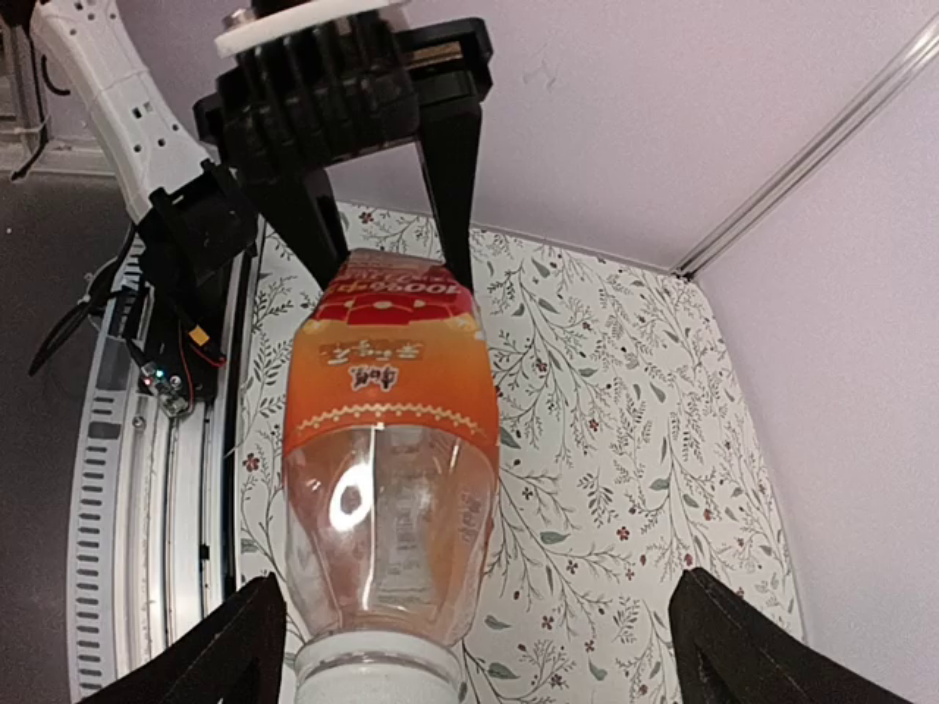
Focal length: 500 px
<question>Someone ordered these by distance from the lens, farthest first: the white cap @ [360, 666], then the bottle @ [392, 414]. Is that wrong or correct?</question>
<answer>Wrong.</answer>
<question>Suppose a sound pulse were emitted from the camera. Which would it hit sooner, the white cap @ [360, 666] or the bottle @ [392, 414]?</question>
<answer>The white cap.</answer>
